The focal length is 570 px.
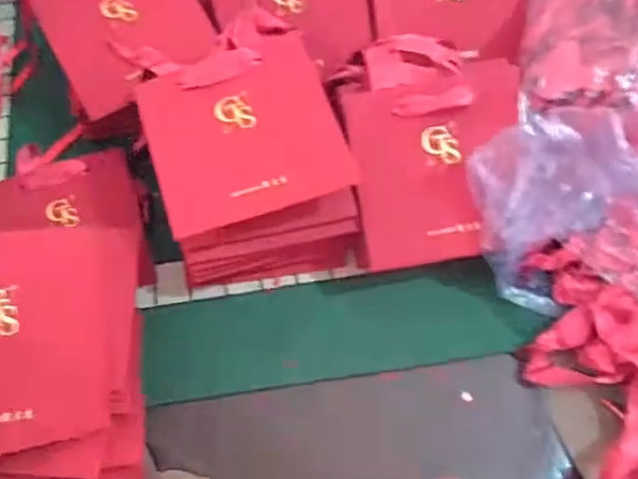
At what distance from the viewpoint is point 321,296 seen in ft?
1.66

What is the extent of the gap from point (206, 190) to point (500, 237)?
0.743 feet

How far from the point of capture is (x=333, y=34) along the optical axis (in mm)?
550

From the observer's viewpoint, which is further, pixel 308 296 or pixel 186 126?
pixel 308 296

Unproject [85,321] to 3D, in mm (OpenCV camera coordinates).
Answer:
(-160, 56, 371)

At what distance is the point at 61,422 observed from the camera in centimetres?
35.6

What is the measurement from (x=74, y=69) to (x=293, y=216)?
0.778 ft

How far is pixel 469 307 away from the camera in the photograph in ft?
1.68

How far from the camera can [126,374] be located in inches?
15.46

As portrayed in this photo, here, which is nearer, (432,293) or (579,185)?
(579,185)

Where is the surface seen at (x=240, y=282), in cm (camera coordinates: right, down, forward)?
(-7.1, 3.6, 49.5)

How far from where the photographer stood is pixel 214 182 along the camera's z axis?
0.41 m

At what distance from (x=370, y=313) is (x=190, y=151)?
0.21 meters

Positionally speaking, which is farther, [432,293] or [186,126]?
[432,293]

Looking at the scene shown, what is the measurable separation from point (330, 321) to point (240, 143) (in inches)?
6.90

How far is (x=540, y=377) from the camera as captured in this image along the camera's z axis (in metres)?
0.48

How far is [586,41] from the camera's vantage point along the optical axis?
1.581 feet

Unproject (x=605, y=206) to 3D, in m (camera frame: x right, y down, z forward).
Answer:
(0.197, -0.026, 0.457)

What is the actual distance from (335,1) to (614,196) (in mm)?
286

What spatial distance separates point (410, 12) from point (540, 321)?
0.963 feet

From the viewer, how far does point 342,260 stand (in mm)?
519
